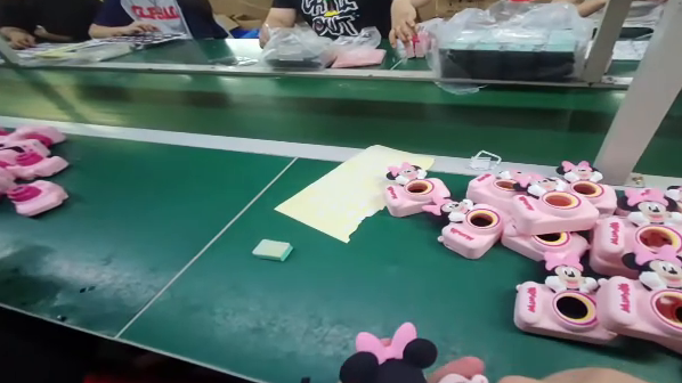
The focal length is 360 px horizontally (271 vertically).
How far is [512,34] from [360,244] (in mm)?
724

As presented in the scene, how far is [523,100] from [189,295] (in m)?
0.905

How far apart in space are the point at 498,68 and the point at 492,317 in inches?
28.64

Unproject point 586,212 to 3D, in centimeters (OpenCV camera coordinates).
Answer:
(27.2, 3.2, 35.8)

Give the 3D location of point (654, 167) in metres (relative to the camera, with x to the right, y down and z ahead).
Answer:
(1.080, -0.109, 1.057)

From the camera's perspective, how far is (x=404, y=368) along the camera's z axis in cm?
20.9

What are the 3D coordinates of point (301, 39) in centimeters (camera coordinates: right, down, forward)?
(-11.1, -58.2, 103.6)

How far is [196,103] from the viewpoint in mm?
1842

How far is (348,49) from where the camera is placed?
1048 millimetres

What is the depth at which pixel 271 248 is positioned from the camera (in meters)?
0.495

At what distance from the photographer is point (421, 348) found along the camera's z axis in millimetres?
212

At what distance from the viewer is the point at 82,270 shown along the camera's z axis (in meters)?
0.568

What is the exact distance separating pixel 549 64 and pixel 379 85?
17.35 inches

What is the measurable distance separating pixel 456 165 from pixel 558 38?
0.579 meters

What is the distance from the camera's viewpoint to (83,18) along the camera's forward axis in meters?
2.018

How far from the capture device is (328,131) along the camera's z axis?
1.263 metres

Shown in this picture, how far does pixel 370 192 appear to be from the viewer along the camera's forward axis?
551 millimetres

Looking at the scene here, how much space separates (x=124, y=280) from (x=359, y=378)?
43.1 centimetres
